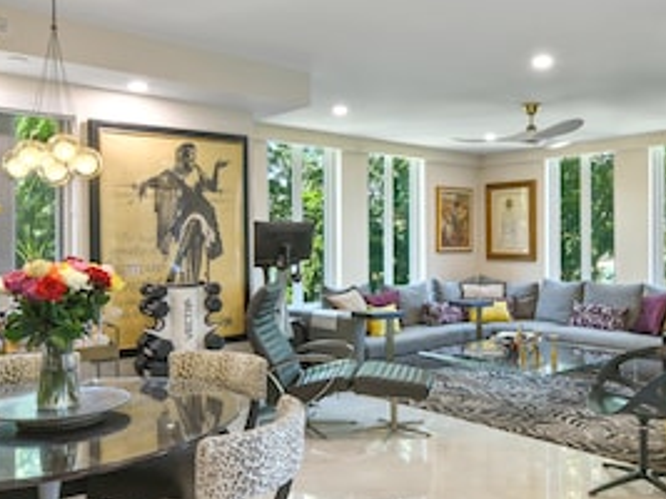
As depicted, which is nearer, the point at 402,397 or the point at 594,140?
the point at 402,397

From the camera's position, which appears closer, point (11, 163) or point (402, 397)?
point (11, 163)

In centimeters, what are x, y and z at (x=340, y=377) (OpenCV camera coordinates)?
(7, 83, 438)

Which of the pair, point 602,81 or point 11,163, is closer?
point 11,163

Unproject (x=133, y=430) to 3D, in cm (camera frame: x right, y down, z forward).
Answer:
(-59, 55, 212)

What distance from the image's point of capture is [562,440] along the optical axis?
4316 millimetres

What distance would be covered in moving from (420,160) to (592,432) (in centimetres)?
482

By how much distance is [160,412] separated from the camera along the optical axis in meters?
2.33

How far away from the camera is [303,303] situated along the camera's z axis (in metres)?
7.53

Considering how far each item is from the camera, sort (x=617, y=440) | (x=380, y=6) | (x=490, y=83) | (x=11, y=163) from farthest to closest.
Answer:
(x=490, y=83) → (x=617, y=440) → (x=380, y=6) → (x=11, y=163)

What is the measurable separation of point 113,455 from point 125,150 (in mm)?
2988

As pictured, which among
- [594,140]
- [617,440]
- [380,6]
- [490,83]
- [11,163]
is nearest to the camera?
[11,163]

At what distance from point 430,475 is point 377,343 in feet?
9.91

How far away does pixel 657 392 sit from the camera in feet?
10.6

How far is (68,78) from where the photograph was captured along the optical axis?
4169mm

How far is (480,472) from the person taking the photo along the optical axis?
3.80 m

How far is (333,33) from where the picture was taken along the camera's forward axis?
3.88 meters

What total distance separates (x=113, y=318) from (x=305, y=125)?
10.7ft

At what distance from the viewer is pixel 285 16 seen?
3.59 meters

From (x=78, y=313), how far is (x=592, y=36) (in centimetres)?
312

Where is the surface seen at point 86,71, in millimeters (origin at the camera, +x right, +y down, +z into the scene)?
(-1365, -997, 3983)

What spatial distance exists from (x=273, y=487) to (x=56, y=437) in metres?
0.69

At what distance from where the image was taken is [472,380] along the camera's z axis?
6.12 m
